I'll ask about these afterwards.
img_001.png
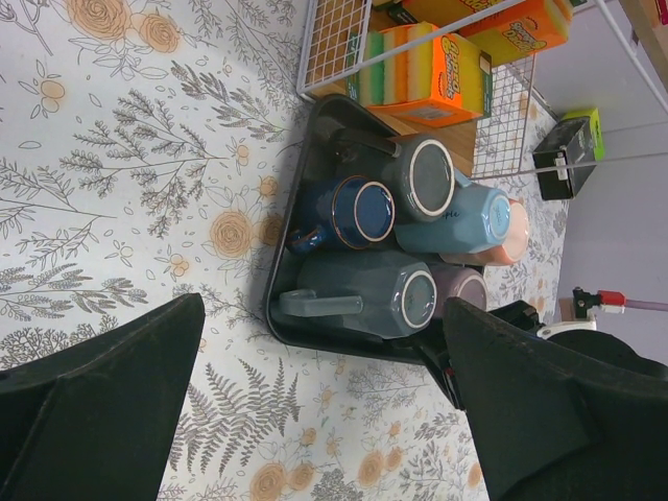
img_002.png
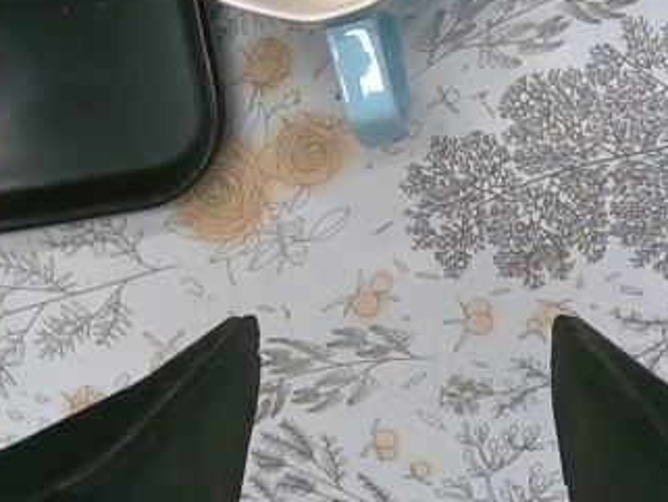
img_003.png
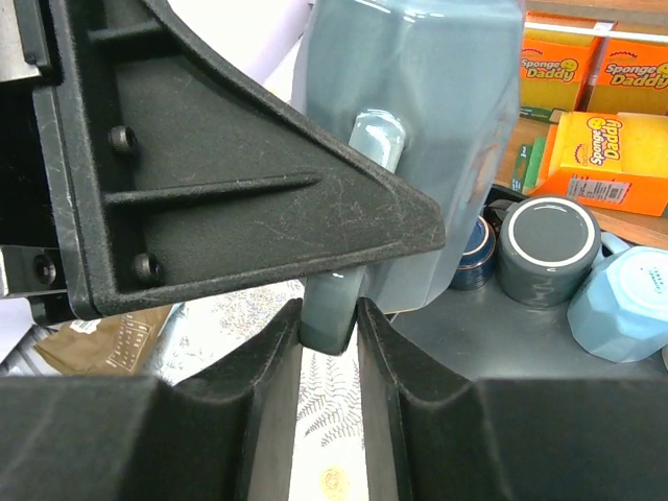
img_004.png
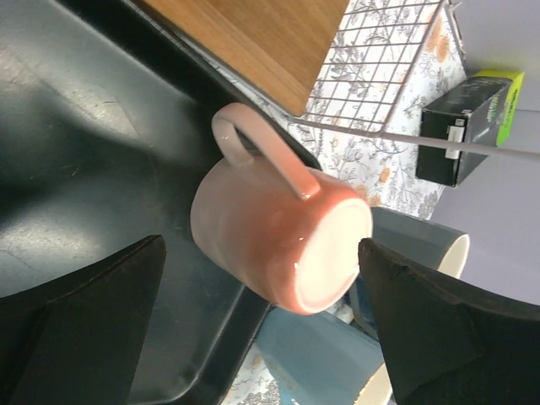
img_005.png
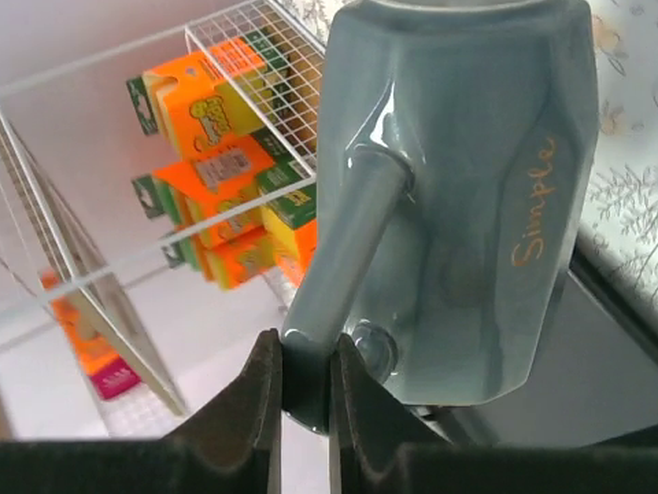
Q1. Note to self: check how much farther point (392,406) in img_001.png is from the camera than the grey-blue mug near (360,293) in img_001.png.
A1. about 16.3 centimetres

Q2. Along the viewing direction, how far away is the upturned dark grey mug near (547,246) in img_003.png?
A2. about 36.8 centimetres

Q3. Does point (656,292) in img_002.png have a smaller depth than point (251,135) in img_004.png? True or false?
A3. false

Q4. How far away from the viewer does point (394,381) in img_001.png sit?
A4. about 49.9 centimetres

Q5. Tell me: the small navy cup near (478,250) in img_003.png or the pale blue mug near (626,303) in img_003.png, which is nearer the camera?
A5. the pale blue mug

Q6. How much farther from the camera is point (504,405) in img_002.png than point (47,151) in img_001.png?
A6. 8.2 centimetres

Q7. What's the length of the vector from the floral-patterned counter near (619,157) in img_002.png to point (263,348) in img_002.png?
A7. about 16.8 centimetres

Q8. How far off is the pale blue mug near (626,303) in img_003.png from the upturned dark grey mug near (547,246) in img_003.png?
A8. about 8.0 centimetres

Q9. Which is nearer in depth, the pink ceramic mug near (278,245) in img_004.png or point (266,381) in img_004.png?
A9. the pink ceramic mug near (278,245) in img_004.png

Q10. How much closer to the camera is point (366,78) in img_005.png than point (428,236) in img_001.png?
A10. 32.4 centimetres

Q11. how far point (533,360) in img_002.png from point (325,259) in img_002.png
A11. about 9.6 centimetres

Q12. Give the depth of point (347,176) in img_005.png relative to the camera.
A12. about 13.1 centimetres

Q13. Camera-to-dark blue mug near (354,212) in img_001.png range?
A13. about 32.9 centimetres

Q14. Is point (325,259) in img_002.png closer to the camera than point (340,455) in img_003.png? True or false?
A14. true

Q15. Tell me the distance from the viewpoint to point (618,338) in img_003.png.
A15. about 33.8 centimetres

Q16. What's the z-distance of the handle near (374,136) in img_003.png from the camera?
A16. about 10.9 centimetres

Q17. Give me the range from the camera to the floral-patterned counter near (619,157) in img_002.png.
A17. about 31.4 centimetres

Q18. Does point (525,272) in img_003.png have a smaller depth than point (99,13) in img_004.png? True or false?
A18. false

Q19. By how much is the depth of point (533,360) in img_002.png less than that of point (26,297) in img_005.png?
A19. 24.9 centimetres

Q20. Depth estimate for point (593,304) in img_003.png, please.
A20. about 33.9 centimetres

